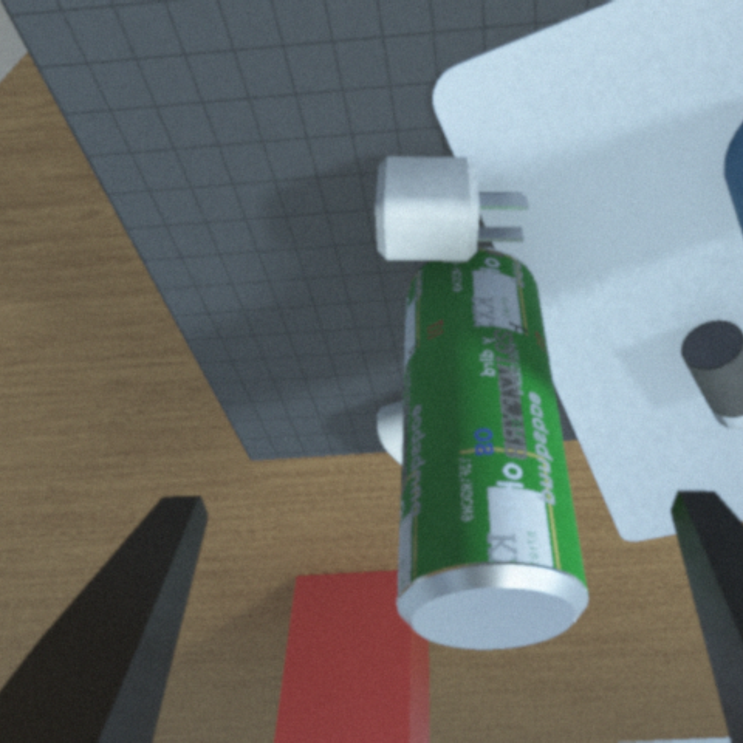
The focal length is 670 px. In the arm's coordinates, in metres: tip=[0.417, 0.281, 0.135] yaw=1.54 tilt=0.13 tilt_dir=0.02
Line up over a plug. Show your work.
Plug: at (437, 209)
Spot straight below the gripper: (436, 221)
Gap right in the picture ≈ 0.001 m
Gap up in the picture ≈ 0.004 m
Picture right, in the arm's axes = (cos(yaw), sin(yaw)) = (cos(1.54), sin(1.54)) = (0.031, 1.000)
Picture up, in the arm's axes = (-sin(yaw), cos(yaw)) = (-1.000, 0.031)
Move = gap right × picture right + gap up × picture up = 0.001 × (0.031, 1.000) + 0.004 × (-1.000, 0.031) = (-0.004, 0.001) m
New position = tip + move = (0.417, 0.281) + (-0.004, 0.001) = (0.413, 0.282) m
Distance to move = √((-0.004)² + 0.001²) = 0.004 m
Already lined up (within 0.02 m)? 0.004 < 0.02, so yes
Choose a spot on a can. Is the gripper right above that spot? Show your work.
Can: at (483, 463)
Spot straight below the gripper: (436, 221)
Gap right in the picture ≈ 0.013 m
Gap up in the picture ≈ -0.032 m
Picture right, in the arm's axes = (cos(yaw), sin(yaw)) = (cos(1.54), sin(1.54)) = (0.031, 1.000)
Picture up, in the arm's axes = (-sin(yaw), cos(yaw)) = (-1.000, 0.031)
Move = gap right × picture right + gap up × picture up = 0.013 × (0.031, 1.000) + (-0.032) × (-1.000, 0.031) = (0.032, 0.012) m
New position = tip + move = (0.417, 0.281) + (0.032, 0.012) = (0.449, 0.293) m
Distance to move = √(0.032² + 0.012²) = 0.034 m
Lined up (within 0.02 m)? 0.034 ≥ 0.02, so no
